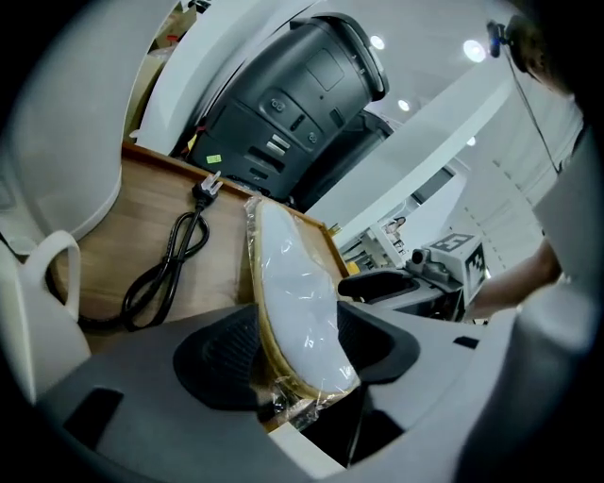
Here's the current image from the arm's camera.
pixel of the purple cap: Purple cap not found
dark appliance position in the image: (293, 105)
